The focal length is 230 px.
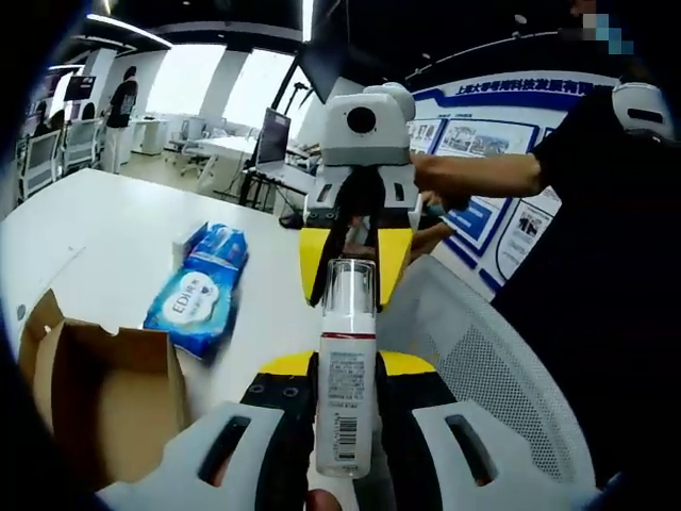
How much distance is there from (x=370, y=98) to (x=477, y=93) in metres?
2.560

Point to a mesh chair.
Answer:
(500, 394)

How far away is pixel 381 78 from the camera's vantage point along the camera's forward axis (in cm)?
338.3

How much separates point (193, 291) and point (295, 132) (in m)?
4.183

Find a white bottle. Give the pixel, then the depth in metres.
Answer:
(346,383), 0.089 metres

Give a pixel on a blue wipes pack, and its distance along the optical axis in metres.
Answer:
[197,298], 0.270 metres

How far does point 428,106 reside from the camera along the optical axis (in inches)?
98.50

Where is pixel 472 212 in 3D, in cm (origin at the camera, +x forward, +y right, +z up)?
(148.9, 93.8, 31.0)

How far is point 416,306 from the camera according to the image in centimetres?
30.8

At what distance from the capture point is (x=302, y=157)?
169.8 centimetres

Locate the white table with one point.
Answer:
(96, 234)

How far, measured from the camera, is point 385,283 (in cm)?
11.5

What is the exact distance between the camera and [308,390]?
74 millimetres

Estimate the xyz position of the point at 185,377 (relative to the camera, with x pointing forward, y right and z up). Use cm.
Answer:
(19.6, -20.6, -15.7)

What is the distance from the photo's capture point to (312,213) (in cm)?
15.4

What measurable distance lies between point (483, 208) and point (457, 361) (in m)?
1.517

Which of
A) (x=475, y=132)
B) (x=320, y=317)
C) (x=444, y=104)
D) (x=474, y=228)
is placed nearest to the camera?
(x=320, y=317)

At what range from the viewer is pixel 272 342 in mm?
315

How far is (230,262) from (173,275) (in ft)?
0.368

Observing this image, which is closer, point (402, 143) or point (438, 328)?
point (402, 143)

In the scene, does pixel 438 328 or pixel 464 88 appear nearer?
pixel 438 328
